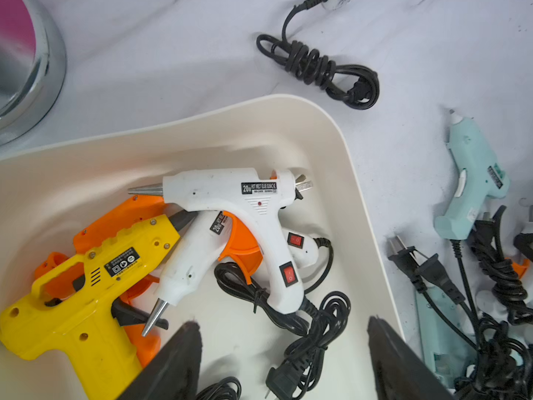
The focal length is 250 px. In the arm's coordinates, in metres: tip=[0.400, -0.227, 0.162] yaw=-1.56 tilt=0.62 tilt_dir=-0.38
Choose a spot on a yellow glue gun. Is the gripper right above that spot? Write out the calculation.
Yellow glue gun: at (74, 326)
Going straight down, the gripper lands at: (241, 268)
Error right in the picture ≈ -0.108 m
Error up in the picture ≈ -0.024 m
Picture right, in the arm's axes = (cos(yaw), sin(yaw)) = (cos(-1.56), sin(-1.56)) = (0.011, -1.000)
Picture up, in the arm's axes = (-sin(yaw), cos(yaw)) = (1.000, 0.011)
Move = error right × picture right + error up × picture up = -0.108 × (0.011, -1.000) + (-0.024) × (1.000, 0.011) = (-0.025, 0.108) m
New position = tip + move = (0.400, -0.227) + (-0.025, 0.108) = (0.375, -0.119) m
Length of the move = √((-0.025)² + 0.108²) = 0.111 m
Lined up (within 0.02 m)? 0.111 ≥ 0.02, so no
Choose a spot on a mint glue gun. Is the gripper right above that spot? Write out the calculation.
Mint glue gun: at (484, 181)
Going straight down, the gripper lands at: (241, 268)
Error right in the picture ≈ 0.279 m
Error up in the picture ≈ 0.077 m
Picture right, in the arm's axes = (cos(yaw), sin(yaw)) = (cos(-1.56), sin(-1.56)) = (0.011, -1.000)
Picture up, in the arm's axes = (-sin(yaw), cos(yaw)) = (1.000, 0.011)
Move = error right × picture right + error up × picture up = 0.279 × (0.011, -1.000) + 0.077 × (1.000, 0.011) = (0.080, -0.278) m
New position = tip + move = (0.400, -0.227) + (0.080, -0.278) = (0.480, -0.505) m
Length of the move = √(0.080² + (-0.278)²) = 0.289 m
Lined up (within 0.02 m)? 0.289 ≥ 0.02, so no
